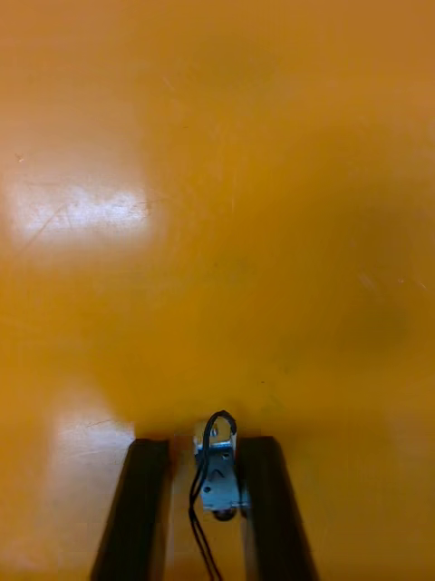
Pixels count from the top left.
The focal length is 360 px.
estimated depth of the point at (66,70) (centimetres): 8
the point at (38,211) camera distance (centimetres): 9
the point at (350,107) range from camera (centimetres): 8
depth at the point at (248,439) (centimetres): 10
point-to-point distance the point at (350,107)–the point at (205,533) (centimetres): 12
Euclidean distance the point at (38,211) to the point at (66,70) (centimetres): 3
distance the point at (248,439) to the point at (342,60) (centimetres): 10
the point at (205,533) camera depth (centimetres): 11
